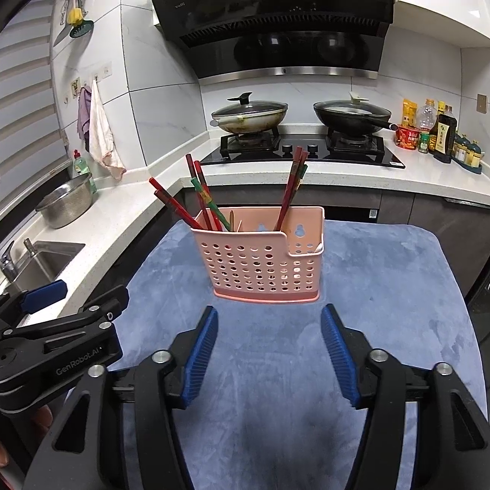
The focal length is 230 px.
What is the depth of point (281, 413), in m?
0.250
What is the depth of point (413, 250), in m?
0.449
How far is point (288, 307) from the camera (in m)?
0.380
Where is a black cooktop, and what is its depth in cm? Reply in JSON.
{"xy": [334, 147], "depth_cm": 82.4}
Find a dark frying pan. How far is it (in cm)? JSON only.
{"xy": [352, 118], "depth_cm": 69.4}
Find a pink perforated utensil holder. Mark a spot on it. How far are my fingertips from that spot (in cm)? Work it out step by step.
Where the fingertips would meet: pixel (271, 317), depth: about 12.9 cm
Pink perforated utensil holder: pixel (252, 266), depth: about 33.9 cm
Ahead = object depth - fingertip depth = 33.9 - 12.9 = 21.0 cm
Right of the fingertips: about -2.6 cm
Down from the fingertips: about -1.8 cm
Total distance = sqrt(ahead^2 + right^2 + down^2) = sqrt(21.0^2 + (-2.6)^2 + (-1.8)^2) = 21.2 cm
